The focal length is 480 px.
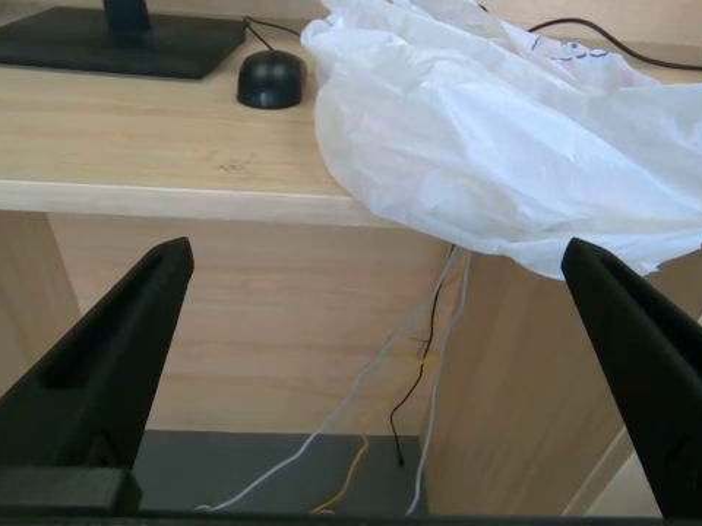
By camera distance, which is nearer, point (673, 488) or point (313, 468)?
point (673, 488)

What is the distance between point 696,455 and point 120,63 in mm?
447

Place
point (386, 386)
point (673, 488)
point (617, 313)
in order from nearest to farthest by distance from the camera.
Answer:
point (673, 488), point (617, 313), point (386, 386)

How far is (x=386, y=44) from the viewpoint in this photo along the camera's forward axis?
0.867 feet

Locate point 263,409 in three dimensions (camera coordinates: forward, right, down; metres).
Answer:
(1.059, -0.197, 0.331)

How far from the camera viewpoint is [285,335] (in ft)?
3.084

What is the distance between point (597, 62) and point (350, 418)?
89.8 cm

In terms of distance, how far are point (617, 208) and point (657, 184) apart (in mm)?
17

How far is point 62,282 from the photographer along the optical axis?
820 millimetres

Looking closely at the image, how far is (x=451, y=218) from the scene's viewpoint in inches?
8.84

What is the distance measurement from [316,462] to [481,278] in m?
0.589

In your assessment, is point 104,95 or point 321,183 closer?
point 321,183

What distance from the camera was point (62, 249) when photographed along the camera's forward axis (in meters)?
0.808

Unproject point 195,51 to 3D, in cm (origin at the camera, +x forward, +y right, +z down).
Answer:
(43.6, -14.3, -19.3)

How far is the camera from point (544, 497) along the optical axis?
54.6cm

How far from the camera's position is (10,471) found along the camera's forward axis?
0.201ft

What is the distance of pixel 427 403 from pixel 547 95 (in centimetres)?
91.7

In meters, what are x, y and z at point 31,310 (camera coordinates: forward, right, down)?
(0.750, -0.514, 0.077)

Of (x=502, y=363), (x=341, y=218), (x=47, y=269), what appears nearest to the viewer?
(x=341, y=218)

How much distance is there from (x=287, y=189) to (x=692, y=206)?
189mm

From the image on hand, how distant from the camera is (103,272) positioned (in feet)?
2.752

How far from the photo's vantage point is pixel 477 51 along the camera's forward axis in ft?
0.767

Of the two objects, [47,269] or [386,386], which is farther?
[386,386]
